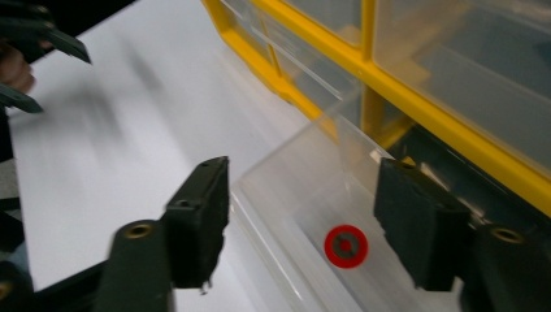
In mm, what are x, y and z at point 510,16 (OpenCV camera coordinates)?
(66, -39, 78)

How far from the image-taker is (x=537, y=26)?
0.075 metres

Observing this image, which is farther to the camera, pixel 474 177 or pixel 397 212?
pixel 474 177

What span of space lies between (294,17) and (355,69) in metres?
0.057

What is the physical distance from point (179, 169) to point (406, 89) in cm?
23.4

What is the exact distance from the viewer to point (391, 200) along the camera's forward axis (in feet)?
0.302

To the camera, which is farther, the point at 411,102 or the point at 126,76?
the point at 126,76

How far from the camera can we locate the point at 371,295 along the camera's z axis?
197 millimetres

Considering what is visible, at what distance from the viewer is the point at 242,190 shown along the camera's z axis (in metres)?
0.151

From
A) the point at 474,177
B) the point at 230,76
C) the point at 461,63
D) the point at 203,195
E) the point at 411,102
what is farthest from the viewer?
the point at 230,76

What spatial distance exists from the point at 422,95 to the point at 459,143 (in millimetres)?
26

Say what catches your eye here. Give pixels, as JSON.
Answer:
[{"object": "small red ring-shaped washer", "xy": [346, 246]}]

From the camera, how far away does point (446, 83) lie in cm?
11.1

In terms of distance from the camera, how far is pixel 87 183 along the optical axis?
1.054 feet

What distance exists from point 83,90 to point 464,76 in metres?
0.476

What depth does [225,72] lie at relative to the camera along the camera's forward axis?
1.153 feet

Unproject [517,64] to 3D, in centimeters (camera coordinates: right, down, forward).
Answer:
(7.4, -2.8, 8.5)

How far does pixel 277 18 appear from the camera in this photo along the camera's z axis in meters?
0.190
